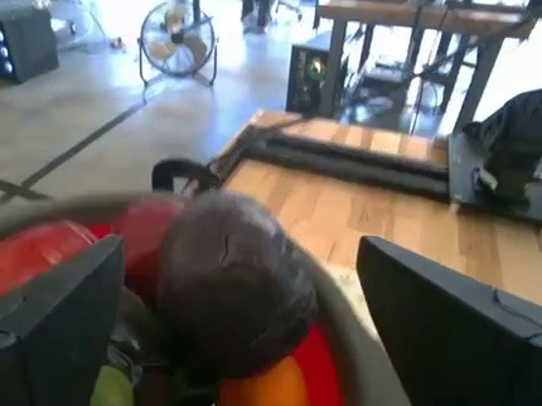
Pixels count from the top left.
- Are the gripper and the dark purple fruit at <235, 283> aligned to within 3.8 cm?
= yes
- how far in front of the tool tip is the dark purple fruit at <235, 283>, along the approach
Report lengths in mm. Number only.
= 11
